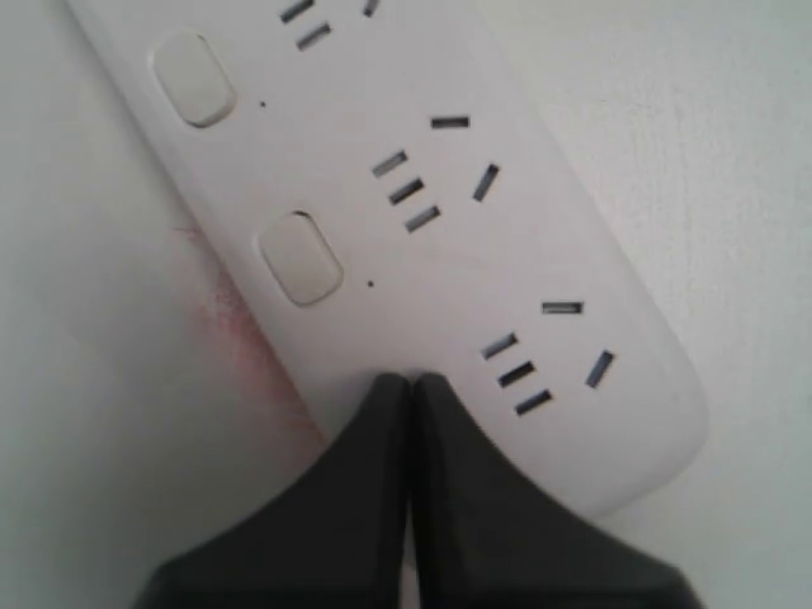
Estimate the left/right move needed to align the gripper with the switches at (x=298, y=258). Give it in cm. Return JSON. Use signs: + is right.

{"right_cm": -2.2}

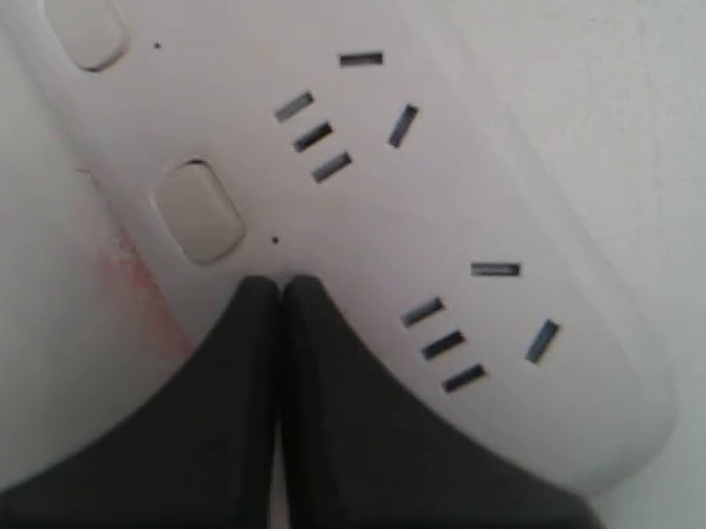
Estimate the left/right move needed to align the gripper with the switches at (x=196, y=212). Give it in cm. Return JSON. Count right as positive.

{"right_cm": -1.6}

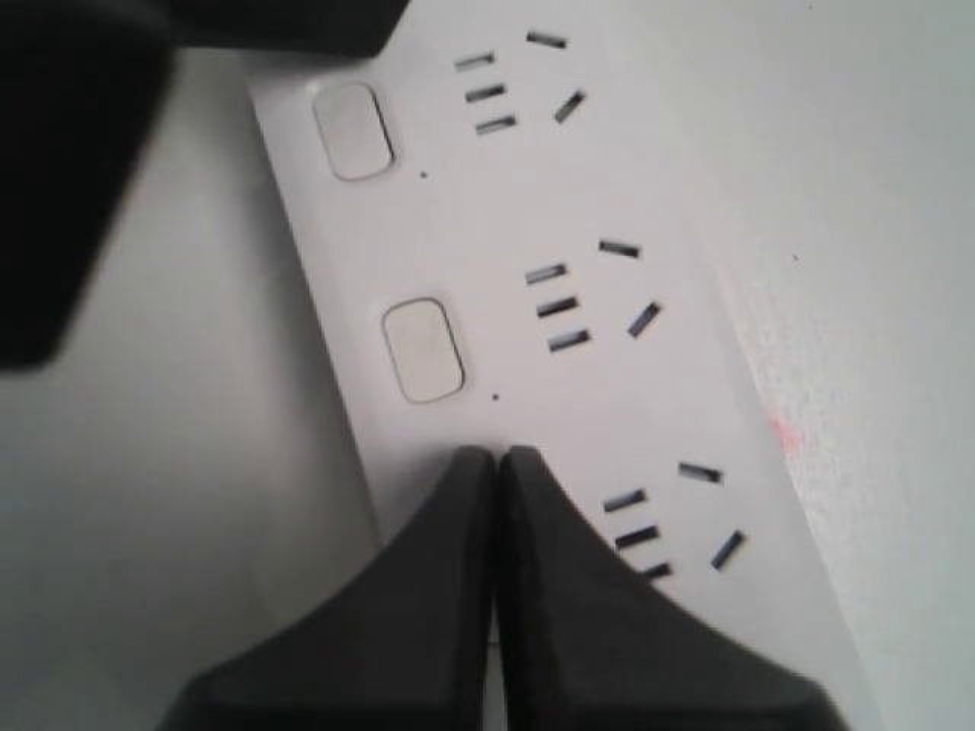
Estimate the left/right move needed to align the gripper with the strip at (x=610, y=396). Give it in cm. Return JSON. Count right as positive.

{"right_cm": 1.9}

